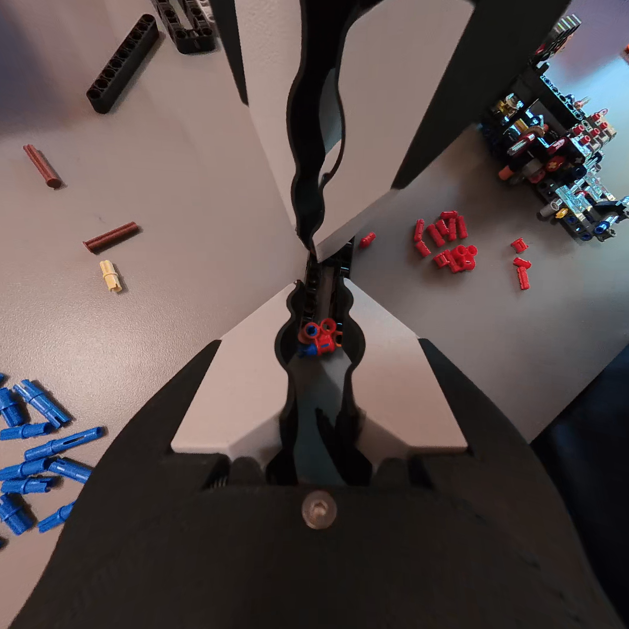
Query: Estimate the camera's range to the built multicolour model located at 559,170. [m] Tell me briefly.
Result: Around 0.198 m.
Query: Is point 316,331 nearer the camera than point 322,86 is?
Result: no
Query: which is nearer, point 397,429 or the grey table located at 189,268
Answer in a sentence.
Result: That's point 397,429.
